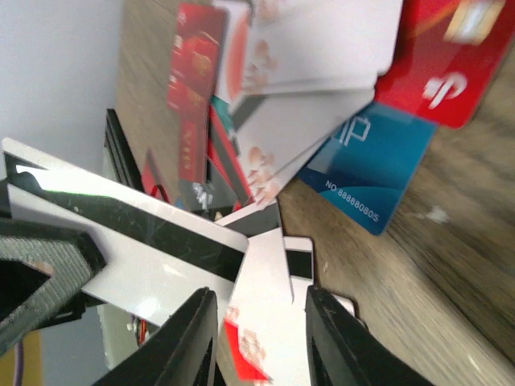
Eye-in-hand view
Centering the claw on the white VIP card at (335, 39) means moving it 27mm to the right and 74mm up.
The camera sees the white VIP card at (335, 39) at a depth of 116mm.
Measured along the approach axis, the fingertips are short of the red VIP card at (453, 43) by 25mm.
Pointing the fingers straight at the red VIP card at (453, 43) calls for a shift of 53mm to the right and 73mm up.
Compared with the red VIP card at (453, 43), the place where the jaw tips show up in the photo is lower.
